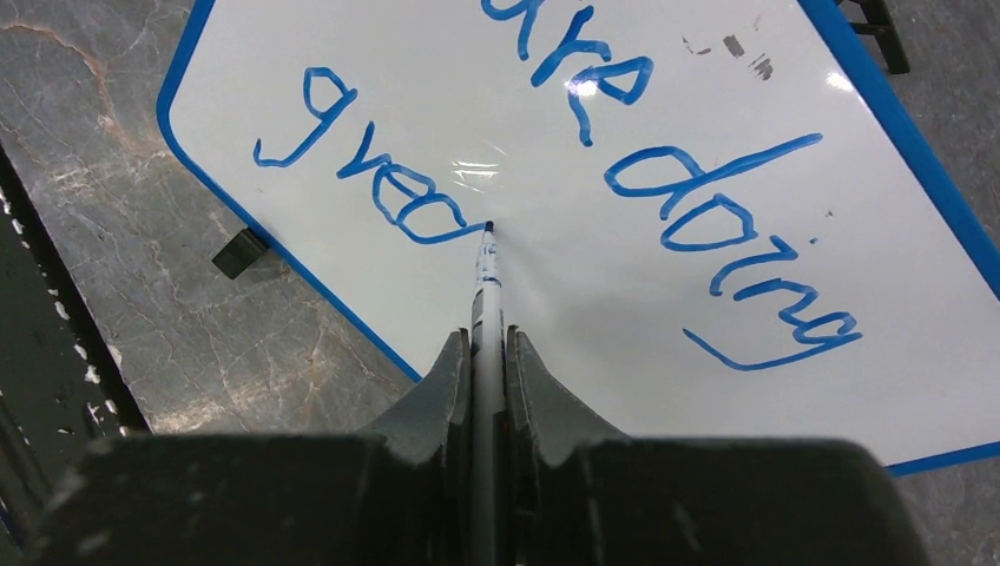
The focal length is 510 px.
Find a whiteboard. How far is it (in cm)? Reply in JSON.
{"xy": [748, 254], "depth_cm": 16.4}
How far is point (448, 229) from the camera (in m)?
0.20
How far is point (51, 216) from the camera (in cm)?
23.1
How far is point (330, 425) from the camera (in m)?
0.27
